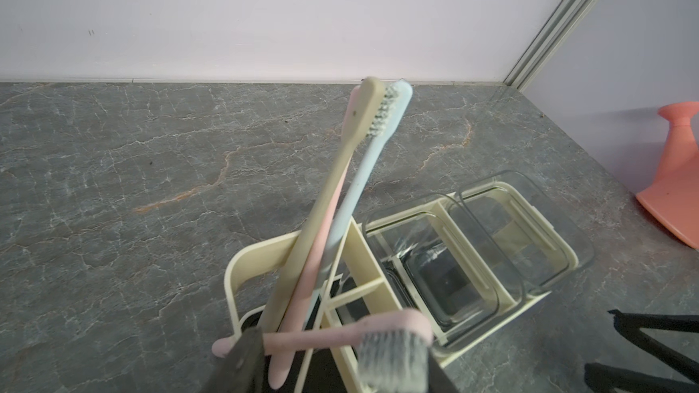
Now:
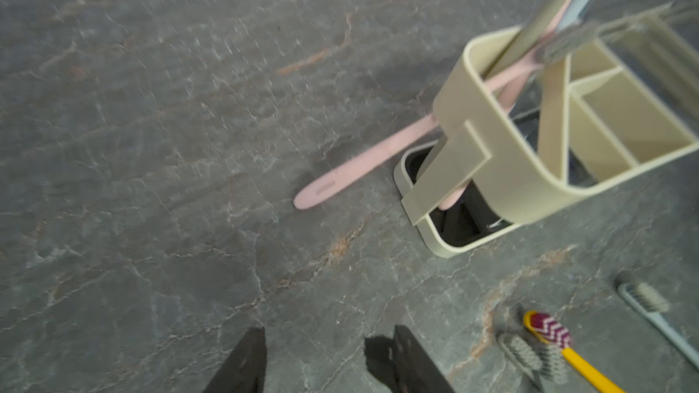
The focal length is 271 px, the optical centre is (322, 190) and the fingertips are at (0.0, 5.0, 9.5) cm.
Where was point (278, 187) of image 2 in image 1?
[85, 362]
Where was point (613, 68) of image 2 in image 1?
[377, 279]
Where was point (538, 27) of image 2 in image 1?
[311, 233]
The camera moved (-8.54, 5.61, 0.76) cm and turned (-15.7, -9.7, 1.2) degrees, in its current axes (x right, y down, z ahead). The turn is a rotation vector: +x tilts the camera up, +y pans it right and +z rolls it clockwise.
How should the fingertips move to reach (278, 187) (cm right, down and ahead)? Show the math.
In image 1: (85, 362)
Lens distortion: small
With the camera's turn undone = (85, 362) rotated by (15.7, 9.7, -1.2) degrees = (178, 262)
Parallax in x = 178 − 278 = -100 px
Pixels from centre = 178 − 322 = -144 px
Depth = (focal length × move right − pixels from centre × move ahead) / parallax = (271 × (-8.54) − (-144) × 0.76) / (-100) = (-2314.34 − (-109.44)) / (-100) = -2204.9 / (-100) = 22.0 cm
Right of the camera = (x − centre x) × depth / focal length = (278 − 322) × 22.0 / 271 = -3.6 cm
Down from the camera = (y − centre y) × depth / focal length = (187 − 190) × 22.0 / 271 = -0.2 cm
From the fingertips = (right, down, depth) − fingertips = (-3.6, -0.2, 22.0) − (0.0, 5.0, 9.5) = (-3.6, -5.2, 12.5) cm
Would the fingertips close on that exact spot? no
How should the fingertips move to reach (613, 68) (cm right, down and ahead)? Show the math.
In image 1: (377, 279)
Lens distortion: small
With the camera's turn undone = (377, 279) rotated by (15.7, 9.7, -1.2) degrees = (424, 202)
Parallax in x = 424 − 613 = -189 px
Pixels from centre = 424 − 322 = 102 px
Depth = (focal length × move right − pixels from centre × move ahead) / parallax = (271 × (-8.54) − 102 × 0.76) / (-189) = (-2314.34 − 77.52) / (-189) = -2391.86 / (-189) = 12.7 cm
Right of the camera ≈ 13.7 cm
Down from the camera ≈ -5.3 cm
From the fingertips = (right, down, depth) − fingertips = (13.7, -5.3, 12.7) − (0.0, 5.0, 9.5) = (13.7, -10.3, 3.2) cm
Would the fingertips close on that exact spot? no
